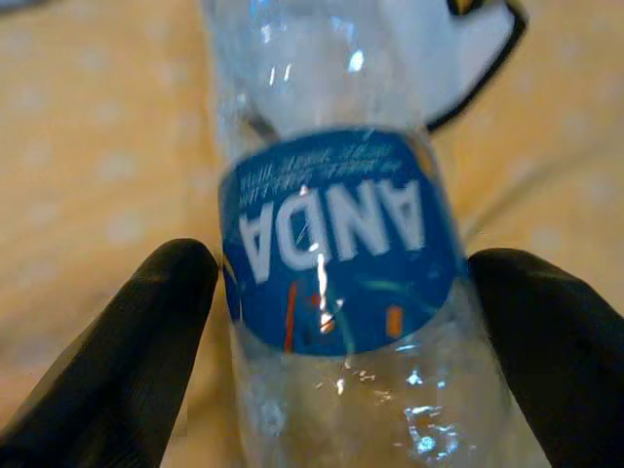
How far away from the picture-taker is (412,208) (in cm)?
8.3

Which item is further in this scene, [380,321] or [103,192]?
[103,192]

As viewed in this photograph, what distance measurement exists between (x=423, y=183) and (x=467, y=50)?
7.7cm

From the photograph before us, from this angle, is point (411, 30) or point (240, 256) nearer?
point (240, 256)

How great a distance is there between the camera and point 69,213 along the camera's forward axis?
115 mm

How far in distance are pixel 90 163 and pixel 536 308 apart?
0.126 meters

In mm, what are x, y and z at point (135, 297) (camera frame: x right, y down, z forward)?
(-31, 11, 69)

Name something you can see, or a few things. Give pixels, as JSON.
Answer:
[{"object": "clear plastic bottle", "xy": [331, 284]}]

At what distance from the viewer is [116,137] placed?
125 mm

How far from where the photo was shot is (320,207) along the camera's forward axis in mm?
81

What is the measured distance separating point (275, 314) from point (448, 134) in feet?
0.269

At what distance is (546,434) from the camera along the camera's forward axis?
0.074 metres

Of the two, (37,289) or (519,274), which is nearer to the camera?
(519,274)

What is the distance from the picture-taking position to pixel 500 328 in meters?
0.088

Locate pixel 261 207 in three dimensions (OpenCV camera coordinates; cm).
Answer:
(-1.1, -0.5, 8.5)

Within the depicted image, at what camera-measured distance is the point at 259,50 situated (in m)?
0.132

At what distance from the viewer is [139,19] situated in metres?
0.144

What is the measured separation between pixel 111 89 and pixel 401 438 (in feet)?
0.440
